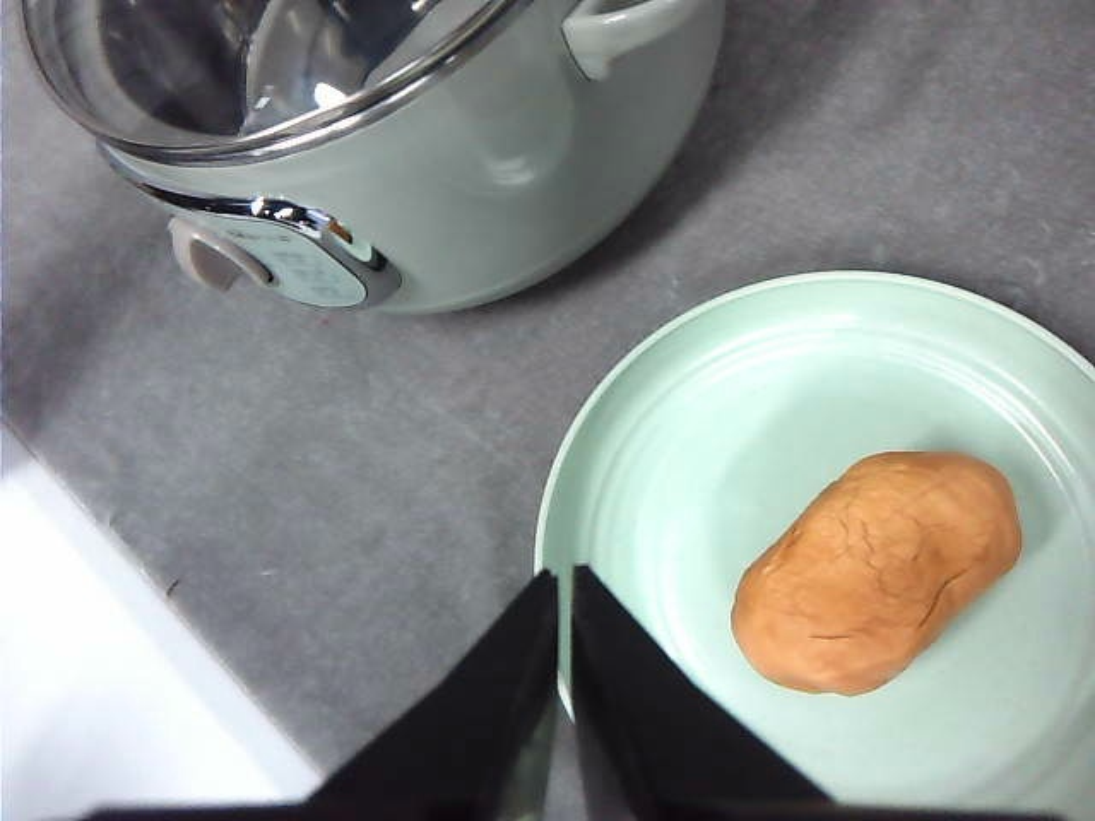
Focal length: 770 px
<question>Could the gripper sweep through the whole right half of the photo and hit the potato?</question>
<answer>yes</answer>
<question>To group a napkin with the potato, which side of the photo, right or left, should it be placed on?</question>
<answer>right</answer>
